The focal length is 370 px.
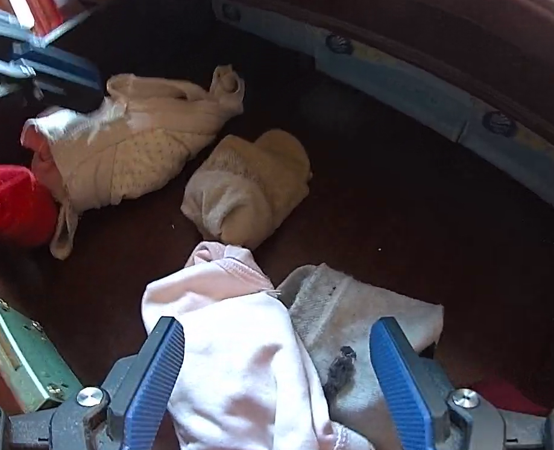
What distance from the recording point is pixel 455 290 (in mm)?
184

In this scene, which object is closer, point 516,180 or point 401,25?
point 401,25

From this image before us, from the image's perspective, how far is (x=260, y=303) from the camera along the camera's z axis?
0.148m

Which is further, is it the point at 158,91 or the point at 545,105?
the point at 158,91

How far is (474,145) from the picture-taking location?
22.5 centimetres

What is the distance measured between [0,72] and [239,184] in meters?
0.140

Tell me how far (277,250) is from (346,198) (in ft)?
0.172

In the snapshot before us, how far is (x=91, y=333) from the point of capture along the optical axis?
183mm

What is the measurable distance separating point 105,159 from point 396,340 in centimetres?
19.3

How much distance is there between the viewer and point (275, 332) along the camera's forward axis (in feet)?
0.454

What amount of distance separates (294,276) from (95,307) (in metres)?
0.118

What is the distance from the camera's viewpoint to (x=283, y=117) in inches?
10.01

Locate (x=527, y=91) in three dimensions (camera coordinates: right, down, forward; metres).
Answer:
(0.095, -0.050, 0.110)

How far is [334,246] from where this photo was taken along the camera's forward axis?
0.202m

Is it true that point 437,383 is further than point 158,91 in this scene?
No

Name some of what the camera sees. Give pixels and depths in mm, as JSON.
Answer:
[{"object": "whitish cloth", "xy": [360, 326], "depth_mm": 152}, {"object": "pale pink garment", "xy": [258, 384], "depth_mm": 130}, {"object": "cream dotted garment", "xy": [125, 151], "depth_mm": 214}, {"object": "dark brown drawer", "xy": [390, 197], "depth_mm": 215}, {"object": "beige roll", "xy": [252, 186], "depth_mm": 192}]

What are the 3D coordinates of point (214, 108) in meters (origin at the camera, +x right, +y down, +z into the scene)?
(-0.043, -0.080, 0.246)

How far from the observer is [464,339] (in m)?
0.171
